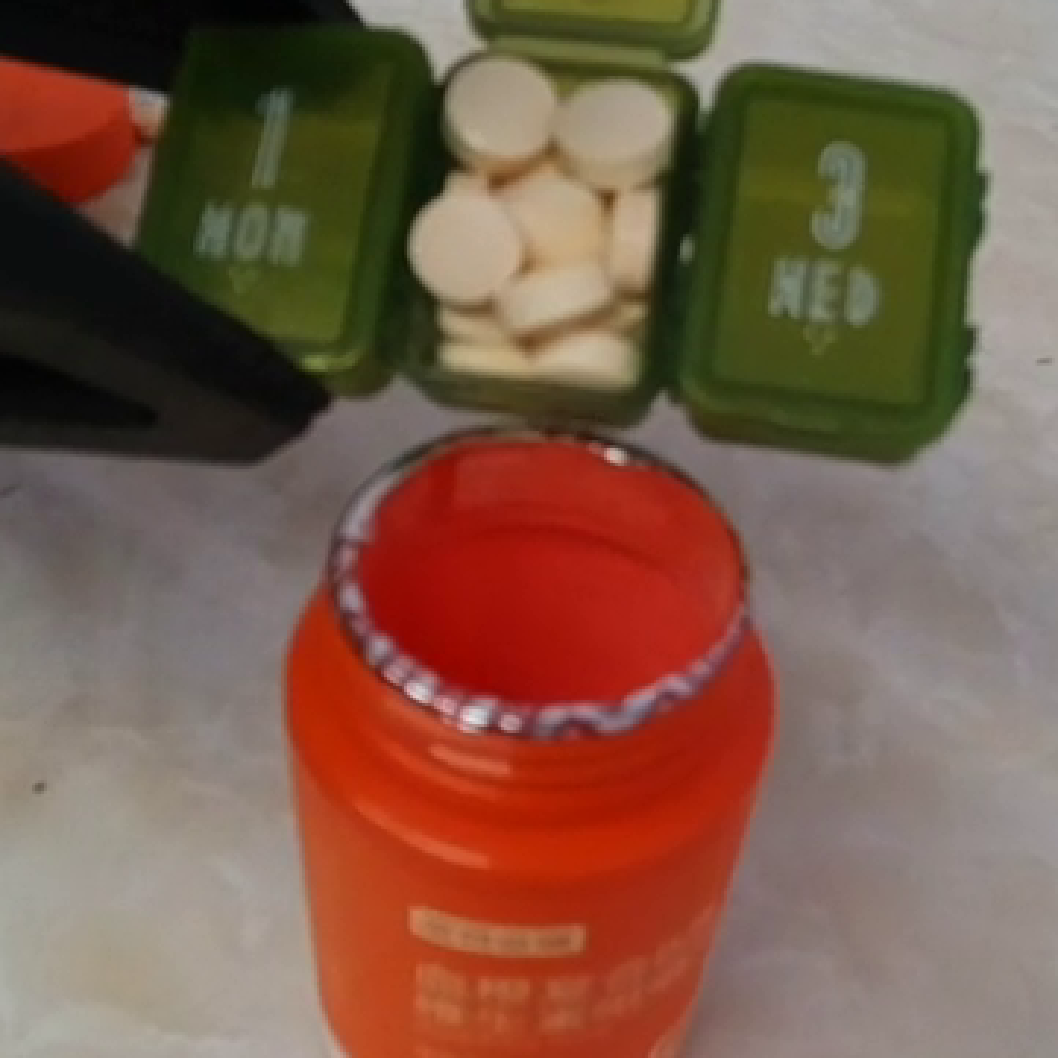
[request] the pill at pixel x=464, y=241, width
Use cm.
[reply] 1.1
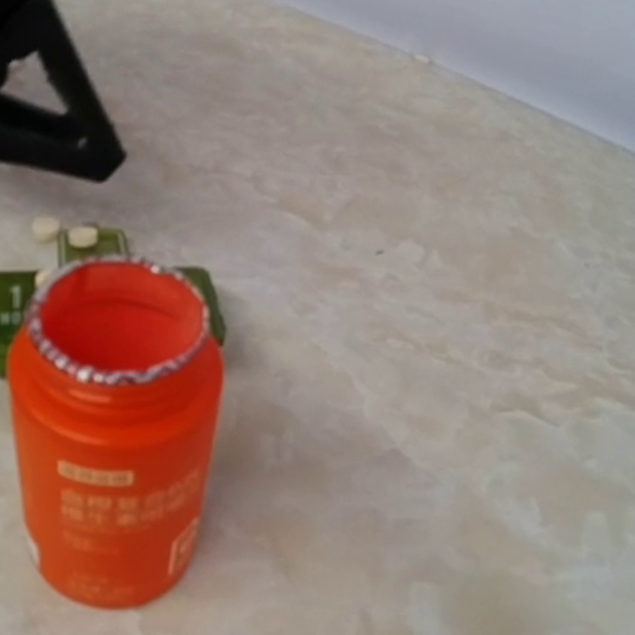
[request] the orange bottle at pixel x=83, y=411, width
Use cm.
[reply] 4.8
